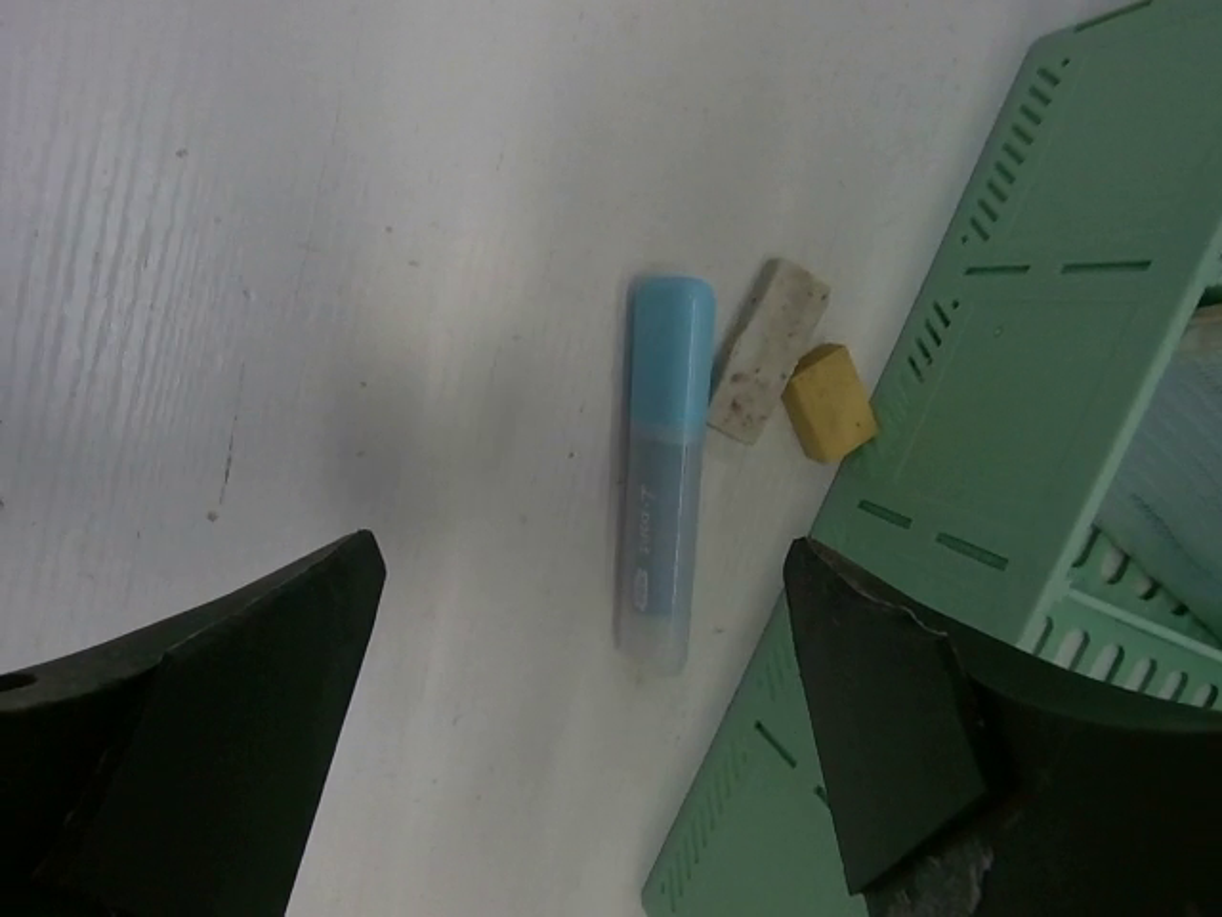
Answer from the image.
1. Pushing it away from the image centre, which direction does the small yellow eraser seen at x=827, y=402 go: left or right?
right
2. Were the small yellow eraser seen at x=827, y=402 exchanged with an item placed at the very middle of the picture, in which direction, left or right, would the item be carried?
right
